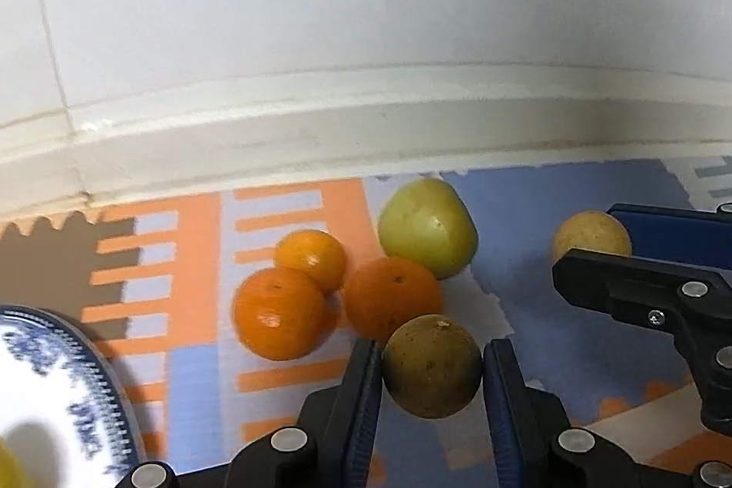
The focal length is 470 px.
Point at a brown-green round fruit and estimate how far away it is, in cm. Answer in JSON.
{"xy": [430, 360], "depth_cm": 11.1}
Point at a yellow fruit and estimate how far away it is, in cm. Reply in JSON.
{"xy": [592, 228], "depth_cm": 15.5}
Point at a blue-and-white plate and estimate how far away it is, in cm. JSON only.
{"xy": [51, 419], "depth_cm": 14.3}
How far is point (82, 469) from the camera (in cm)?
13.1
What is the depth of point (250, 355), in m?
0.194
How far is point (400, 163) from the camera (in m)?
0.312
